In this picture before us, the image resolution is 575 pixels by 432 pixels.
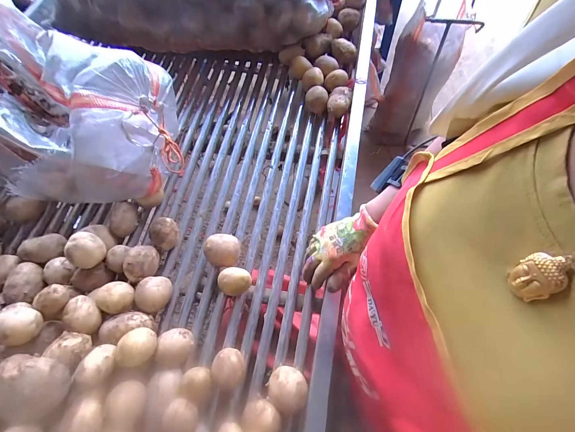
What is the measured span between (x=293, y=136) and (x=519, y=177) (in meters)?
0.528

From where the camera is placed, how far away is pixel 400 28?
1695 mm

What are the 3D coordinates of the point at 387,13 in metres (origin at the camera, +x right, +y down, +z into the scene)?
(0.517, -1.039, 1.503)

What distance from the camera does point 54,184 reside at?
1.949 feet

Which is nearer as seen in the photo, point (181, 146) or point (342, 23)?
point (181, 146)

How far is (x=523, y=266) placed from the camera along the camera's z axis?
0.174m

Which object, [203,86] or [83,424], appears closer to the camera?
[83,424]

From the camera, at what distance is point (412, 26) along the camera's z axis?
4.241 feet

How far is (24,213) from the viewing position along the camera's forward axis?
57.6 cm

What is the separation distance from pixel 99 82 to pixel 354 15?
0.654 meters

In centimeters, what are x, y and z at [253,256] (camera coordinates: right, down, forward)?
(-6.7, 7.8, 56.5)

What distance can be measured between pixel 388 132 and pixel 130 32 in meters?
1.329

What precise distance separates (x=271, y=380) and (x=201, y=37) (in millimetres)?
755

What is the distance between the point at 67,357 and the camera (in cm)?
41.5

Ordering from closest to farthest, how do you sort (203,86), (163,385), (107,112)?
(163,385)
(107,112)
(203,86)

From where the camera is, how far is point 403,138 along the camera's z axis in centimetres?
168.0

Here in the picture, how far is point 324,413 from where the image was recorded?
1.356 ft

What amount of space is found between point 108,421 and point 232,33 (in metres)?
0.798

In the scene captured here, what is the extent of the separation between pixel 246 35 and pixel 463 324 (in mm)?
769

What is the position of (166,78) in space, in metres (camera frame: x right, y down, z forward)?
(-0.248, -0.282, 0.599)

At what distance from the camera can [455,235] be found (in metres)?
0.204

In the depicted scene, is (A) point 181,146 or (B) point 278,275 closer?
(B) point 278,275

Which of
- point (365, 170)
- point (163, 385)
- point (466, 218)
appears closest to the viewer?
point (466, 218)
